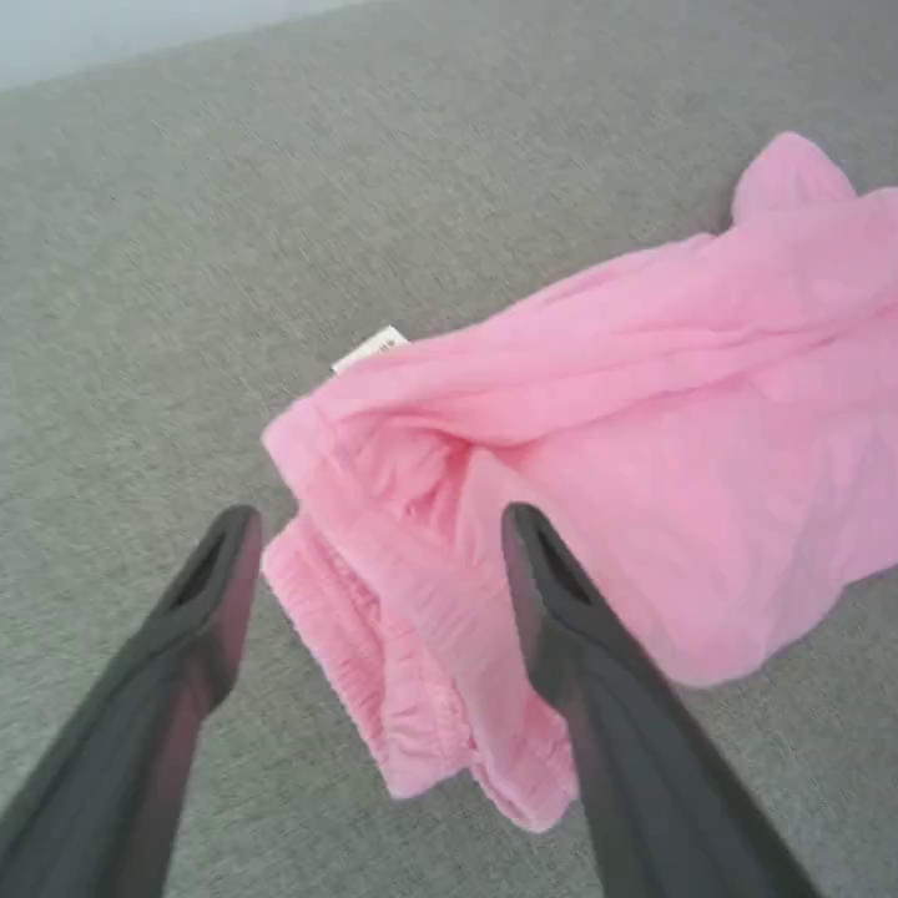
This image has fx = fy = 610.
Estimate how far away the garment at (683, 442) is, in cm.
20.0
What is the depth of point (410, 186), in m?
0.266
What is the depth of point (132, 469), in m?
0.190
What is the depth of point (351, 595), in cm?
16.4
